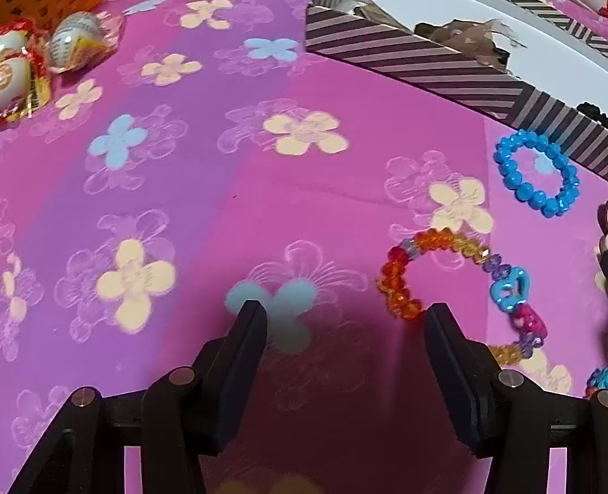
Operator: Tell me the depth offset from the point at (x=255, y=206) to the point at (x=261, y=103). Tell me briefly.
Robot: Just about 3.3cm.
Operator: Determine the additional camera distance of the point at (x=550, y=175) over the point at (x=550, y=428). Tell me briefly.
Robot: Depth difference is 12.3cm.
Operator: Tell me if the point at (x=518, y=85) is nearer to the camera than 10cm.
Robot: No
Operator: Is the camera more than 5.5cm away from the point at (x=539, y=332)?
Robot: Yes
